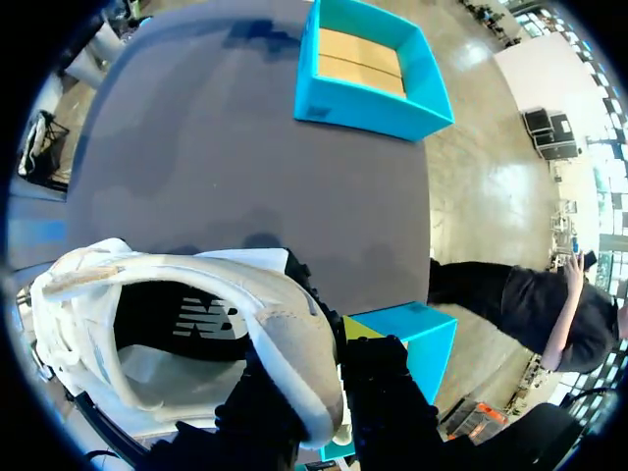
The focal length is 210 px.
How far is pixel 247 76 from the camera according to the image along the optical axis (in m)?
0.318

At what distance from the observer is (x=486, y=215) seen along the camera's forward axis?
1759mm

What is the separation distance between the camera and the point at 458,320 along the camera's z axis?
1712 millimetres

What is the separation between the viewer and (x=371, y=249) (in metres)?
0.427

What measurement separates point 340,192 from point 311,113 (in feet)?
0.554

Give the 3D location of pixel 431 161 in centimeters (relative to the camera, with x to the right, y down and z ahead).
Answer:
(84.6, -65.4, 145.2)

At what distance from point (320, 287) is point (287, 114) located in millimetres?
356

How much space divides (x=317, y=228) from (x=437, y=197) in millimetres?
1459

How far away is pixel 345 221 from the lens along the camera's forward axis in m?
0.405

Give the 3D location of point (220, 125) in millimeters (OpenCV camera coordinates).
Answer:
(-209, -226, 316)

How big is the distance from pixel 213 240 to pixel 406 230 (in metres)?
0.407

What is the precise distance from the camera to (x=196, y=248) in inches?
12.65

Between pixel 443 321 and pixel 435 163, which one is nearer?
pixel 443 321

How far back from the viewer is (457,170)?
157.2cm

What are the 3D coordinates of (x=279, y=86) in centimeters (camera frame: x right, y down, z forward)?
(-10.4, -33.0, 34.2)

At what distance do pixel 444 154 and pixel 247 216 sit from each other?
1.813 meters

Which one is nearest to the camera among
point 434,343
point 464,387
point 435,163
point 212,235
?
point 212,235

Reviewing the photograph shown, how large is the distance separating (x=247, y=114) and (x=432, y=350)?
0.653 meters

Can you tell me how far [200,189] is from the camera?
317 millimetres

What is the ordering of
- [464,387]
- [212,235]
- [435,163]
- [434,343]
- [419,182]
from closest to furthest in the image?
[212,235], [434,343], [419,182], [435,163], [464,387]

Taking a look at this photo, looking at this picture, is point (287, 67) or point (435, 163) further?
point (435, 163)

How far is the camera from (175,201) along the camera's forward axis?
0.302 metres
